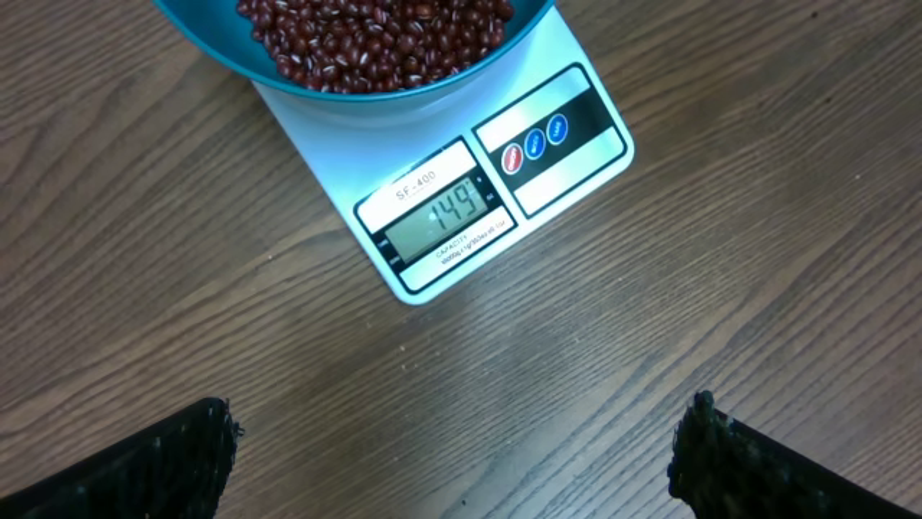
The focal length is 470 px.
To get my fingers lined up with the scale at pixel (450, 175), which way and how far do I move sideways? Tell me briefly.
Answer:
Looks like 0.006 meters to the left.
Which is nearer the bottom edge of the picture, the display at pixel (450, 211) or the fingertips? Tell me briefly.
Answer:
The fingertips are closer to the bottom edge than the display at pixel (450, 211).
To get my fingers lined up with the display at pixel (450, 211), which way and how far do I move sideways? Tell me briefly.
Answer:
Looks like 0.006 meters to the left.
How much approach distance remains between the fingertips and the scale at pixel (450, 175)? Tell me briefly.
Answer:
Close to 0.167 meters.
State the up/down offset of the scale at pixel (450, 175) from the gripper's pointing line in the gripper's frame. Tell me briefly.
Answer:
Roughly 0.005 meters up.
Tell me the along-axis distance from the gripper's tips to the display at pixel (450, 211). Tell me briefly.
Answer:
Around 0.163 meters forward.
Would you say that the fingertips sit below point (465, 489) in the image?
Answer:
No.
